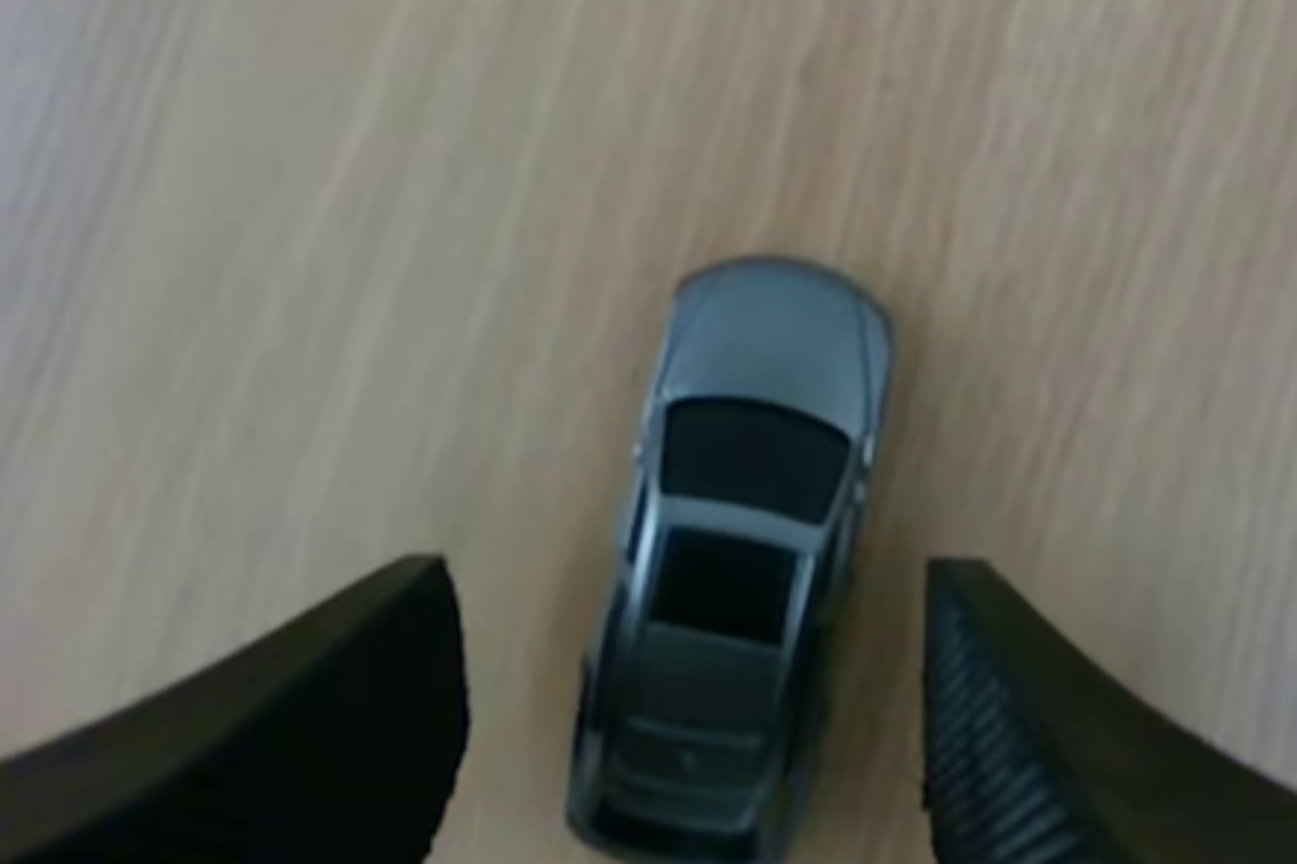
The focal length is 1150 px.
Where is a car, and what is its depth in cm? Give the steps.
Pixel: (764, 411)
Endpoints: (616, 541), (844, 587)
Size in pixels = sqrt((844 - 616)^2 + (587 - 541)^2) = 233 px
Actual size: about 2.5 cm
Distance = focal length * actual size / size in pixels = 1150 * 2.5 / 233 = 12.3 cm
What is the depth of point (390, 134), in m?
0.147
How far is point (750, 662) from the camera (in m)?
0.117
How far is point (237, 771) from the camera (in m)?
0.083
